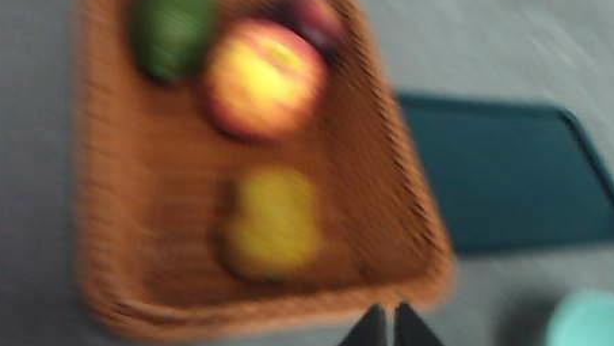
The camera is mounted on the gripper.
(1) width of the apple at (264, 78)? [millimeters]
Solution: 71 mm
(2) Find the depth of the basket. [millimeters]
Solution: 378 mm
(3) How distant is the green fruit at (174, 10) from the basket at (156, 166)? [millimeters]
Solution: 99 mm
